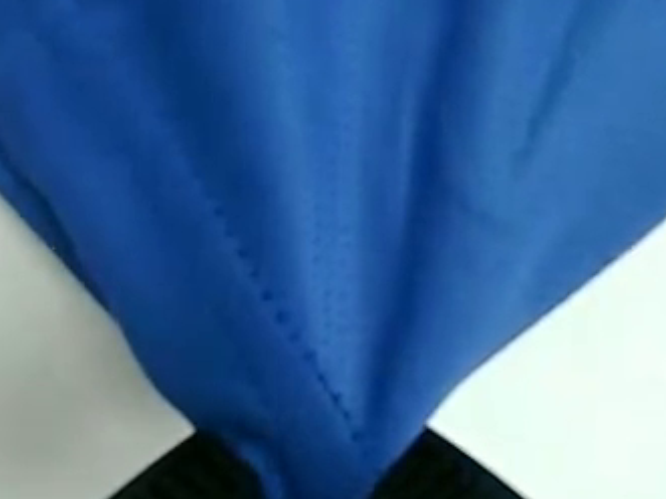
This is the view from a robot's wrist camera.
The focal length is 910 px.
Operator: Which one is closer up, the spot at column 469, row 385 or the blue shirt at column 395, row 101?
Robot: the blue shirt at column 395, row 101
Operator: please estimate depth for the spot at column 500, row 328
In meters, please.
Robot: Roughly 0.128 meters from the viewpoint.
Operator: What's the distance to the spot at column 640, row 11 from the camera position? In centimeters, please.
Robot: The spot at column 640, row 11 sits about 11.6 centimeters away.
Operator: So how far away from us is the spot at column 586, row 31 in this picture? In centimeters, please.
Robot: I'd say 11.7 centimeters.
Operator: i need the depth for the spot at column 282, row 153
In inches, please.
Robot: It's roughly 4.5 inches from the lens.
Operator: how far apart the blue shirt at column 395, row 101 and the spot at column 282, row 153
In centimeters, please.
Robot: Around 1.6 centimeters.
